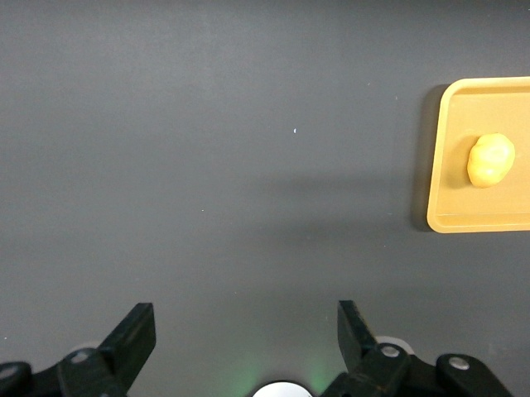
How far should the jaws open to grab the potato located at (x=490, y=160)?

Roughly 6.6 cm.

